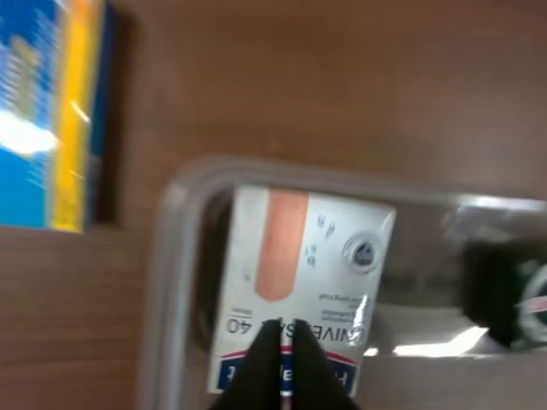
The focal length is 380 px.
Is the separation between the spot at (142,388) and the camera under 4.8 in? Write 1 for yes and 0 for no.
0
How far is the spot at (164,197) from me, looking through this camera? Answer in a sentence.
In this image, the depth of the spot at (164,197) is roughly 8 in.
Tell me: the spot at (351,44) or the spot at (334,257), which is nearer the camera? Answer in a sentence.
Looking at the spot at (351,44) and the spot at (334,257), what sits nearer the lens is the spot at (334,257).
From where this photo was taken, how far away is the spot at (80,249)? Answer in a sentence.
From the lens, the spot at (80,249) is about 8 in away.
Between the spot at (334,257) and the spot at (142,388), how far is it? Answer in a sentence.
The direct distance between the spot at (142,388) and the spot at (334,257) works out to 5 in.
